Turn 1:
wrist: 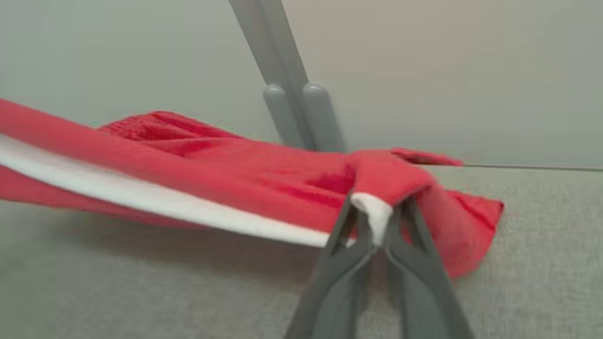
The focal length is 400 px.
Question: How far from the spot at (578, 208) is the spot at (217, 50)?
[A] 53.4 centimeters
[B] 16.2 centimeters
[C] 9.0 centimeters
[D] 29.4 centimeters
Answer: A

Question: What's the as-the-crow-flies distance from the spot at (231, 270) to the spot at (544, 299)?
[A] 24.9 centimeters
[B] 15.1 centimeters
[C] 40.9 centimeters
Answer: B

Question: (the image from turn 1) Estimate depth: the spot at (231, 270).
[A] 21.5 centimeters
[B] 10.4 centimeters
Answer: A

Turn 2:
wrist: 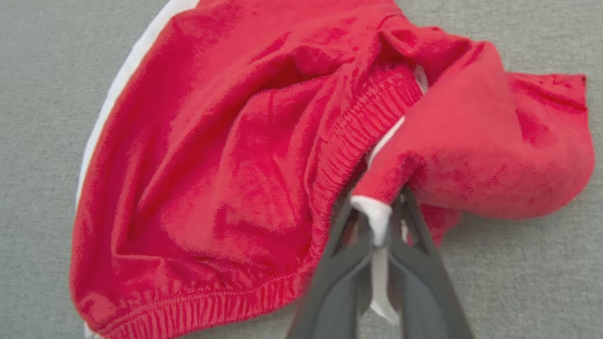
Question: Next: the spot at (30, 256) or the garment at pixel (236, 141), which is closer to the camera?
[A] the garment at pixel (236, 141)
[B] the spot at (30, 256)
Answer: A

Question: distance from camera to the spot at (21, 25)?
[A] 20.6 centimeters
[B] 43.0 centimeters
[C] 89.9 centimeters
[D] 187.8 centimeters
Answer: B

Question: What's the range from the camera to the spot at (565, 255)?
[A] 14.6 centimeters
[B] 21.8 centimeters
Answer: A

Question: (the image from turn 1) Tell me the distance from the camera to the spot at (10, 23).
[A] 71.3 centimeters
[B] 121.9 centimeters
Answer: A

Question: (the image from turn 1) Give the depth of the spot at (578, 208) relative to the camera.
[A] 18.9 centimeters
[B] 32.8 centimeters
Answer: A

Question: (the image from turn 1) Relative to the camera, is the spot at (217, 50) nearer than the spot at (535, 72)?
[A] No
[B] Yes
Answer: A

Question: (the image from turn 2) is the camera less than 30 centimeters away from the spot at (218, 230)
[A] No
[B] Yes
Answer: B

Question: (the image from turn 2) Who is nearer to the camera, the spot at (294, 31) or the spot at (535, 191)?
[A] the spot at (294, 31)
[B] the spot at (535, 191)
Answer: B

